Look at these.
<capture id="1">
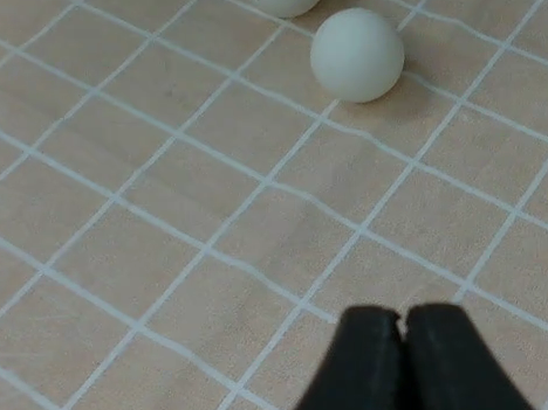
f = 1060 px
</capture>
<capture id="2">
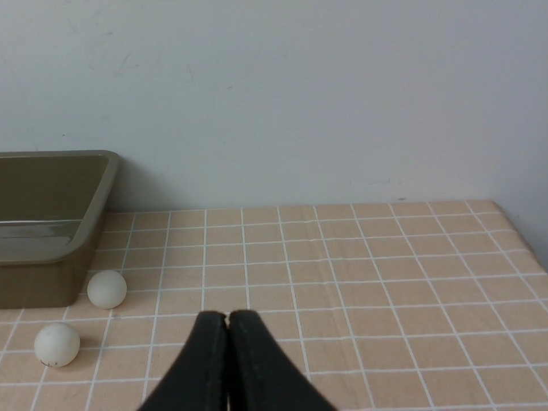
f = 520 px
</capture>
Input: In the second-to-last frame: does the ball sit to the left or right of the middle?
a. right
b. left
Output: a. right
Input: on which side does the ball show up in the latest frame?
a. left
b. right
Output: a. left
